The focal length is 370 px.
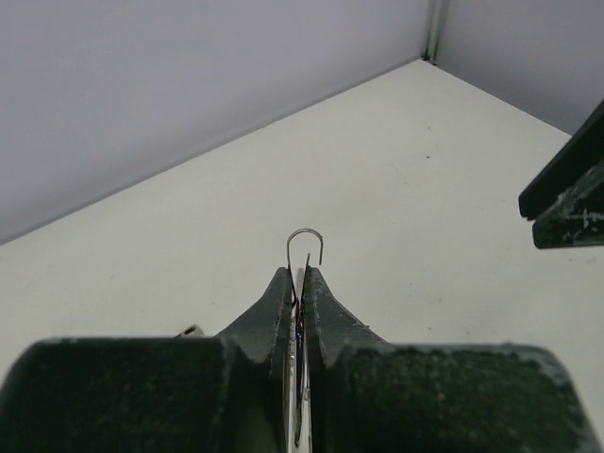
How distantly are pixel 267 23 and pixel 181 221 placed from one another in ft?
1.207

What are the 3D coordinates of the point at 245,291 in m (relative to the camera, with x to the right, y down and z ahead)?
(-0.076, 0.081, 0.495)

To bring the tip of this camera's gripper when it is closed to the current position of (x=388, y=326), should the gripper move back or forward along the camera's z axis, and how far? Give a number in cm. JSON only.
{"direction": "forward", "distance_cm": 29.4}

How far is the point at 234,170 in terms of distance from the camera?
25.68 inches

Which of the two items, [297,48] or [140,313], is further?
[297,48]

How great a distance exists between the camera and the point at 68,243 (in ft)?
1.920

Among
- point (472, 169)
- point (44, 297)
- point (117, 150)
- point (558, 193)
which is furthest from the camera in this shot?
point (117, 150)

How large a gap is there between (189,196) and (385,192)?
0.323 metres

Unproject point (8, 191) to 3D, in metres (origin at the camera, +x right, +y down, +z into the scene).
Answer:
(-0.466, -0.062, 0.579)

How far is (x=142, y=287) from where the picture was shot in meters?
0.517

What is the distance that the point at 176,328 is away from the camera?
1.546 feet

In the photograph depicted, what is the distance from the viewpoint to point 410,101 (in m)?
0.727

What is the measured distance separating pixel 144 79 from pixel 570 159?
0.597 metres

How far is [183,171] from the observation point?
66.8 centimetres

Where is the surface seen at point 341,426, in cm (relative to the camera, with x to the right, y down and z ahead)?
(0.4, 2.1, 3.9)

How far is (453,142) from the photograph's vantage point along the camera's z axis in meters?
0.638

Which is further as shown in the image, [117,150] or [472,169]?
[117,150]

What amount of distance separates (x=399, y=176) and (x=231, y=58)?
1.154 ft

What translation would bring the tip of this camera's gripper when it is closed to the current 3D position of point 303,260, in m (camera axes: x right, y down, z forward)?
(0.001, 0.023, 0.367)

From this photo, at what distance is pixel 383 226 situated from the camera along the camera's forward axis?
0.538 metres

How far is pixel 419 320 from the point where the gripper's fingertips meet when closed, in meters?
0.338

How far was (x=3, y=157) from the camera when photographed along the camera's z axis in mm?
547

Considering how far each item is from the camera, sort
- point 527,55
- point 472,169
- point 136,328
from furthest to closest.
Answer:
1. point 527,55
2. point 472,169
3. point 136,328

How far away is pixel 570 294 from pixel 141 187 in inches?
26.08

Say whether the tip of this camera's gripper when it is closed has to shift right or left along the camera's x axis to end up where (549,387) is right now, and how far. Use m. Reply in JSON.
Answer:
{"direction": "right", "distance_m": 0.022}

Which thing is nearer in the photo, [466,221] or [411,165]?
[466,221]

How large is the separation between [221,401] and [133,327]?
0.507 m
